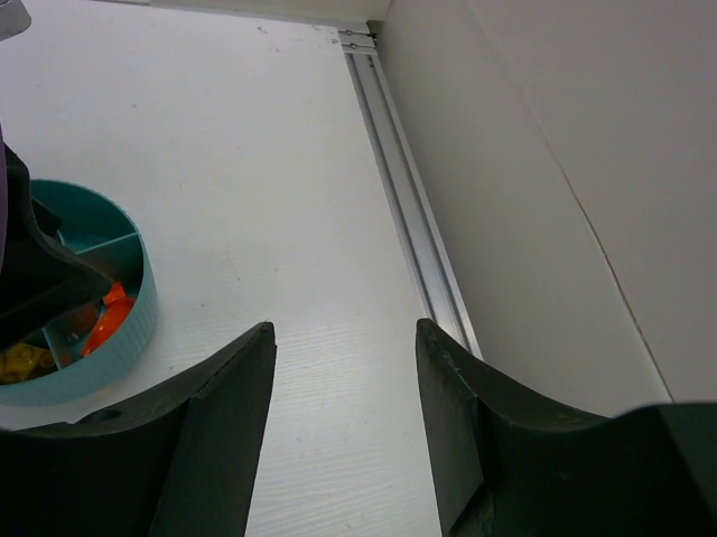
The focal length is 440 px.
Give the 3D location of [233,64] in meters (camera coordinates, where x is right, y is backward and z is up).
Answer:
(-0.157, -0.544, 0.257)

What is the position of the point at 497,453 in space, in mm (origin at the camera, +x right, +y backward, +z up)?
(18, -59, -24)

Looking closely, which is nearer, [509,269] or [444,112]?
[509,269]

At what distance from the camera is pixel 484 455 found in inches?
2.57

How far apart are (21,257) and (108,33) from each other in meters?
0.449

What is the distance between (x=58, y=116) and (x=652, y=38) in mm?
530

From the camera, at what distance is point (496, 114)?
18.28 inches

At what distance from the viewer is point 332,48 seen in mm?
610

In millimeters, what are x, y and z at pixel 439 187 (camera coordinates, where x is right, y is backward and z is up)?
(99, -554, 105)

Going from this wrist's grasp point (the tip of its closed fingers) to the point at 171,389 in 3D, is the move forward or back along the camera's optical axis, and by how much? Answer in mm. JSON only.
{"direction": "back", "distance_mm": 61}

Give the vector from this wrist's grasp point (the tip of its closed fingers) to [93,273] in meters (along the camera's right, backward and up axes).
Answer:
(-0.136, -0.083, 0.018)

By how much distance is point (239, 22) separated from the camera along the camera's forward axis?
0.582m

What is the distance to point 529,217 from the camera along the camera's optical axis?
1.415 ft

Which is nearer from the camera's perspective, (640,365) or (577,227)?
(640,365)

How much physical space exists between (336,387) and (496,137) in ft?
1.003

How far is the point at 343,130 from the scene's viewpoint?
0.545 metres

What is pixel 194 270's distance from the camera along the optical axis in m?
0.411

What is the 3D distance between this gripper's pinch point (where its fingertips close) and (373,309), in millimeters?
297

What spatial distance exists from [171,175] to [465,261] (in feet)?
1.089

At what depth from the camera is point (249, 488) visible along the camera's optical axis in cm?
11.1

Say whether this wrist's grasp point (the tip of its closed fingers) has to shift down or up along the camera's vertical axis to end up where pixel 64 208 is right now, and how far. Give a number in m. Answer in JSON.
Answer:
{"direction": "up", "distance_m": 0.067}

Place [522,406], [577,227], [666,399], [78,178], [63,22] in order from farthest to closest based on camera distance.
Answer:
[63,22] > [78,178] > [577,227] > [666,399] > [522,406]

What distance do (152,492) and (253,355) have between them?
0.055 m

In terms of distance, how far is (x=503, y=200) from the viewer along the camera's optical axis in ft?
1.517

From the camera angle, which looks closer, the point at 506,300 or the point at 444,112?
the point at 506,300

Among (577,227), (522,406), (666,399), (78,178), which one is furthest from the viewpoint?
(78,178)

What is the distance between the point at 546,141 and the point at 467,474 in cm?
39.7
